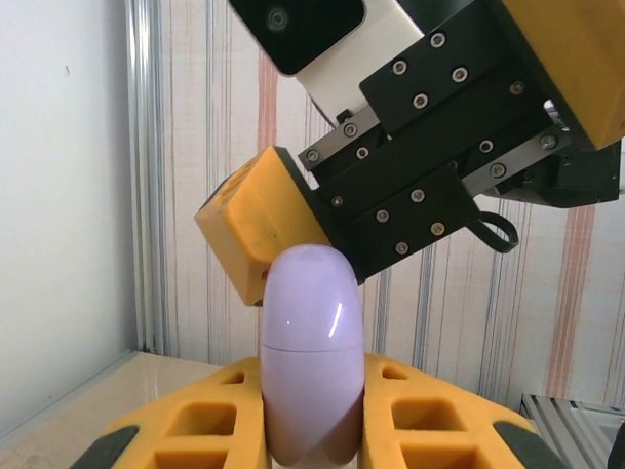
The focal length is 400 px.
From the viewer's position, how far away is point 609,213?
2.017ft

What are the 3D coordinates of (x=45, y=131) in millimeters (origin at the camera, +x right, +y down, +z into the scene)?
(-431, -166, 633)

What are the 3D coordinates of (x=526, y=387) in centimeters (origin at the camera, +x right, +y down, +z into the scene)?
(36.8, 26.2, 68.8)

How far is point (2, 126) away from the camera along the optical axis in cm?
56.4

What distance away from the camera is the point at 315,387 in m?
0.070

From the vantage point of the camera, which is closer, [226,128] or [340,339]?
[340,339]

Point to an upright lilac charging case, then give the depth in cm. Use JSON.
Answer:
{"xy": [312, 365], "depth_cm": 6.9}

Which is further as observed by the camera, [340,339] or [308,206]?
[308,206]

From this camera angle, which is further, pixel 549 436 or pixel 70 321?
pixel 70 321

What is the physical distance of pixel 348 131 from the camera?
167 millimetres

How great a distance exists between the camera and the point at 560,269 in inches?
25.43

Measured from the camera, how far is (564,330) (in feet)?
2.164

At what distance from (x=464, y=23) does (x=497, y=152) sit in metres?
0.049

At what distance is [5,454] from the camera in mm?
511

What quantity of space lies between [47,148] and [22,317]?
0.905 feet

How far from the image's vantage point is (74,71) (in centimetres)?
67.2

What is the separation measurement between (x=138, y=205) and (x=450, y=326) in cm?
63.7

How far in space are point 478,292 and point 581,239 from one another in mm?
177
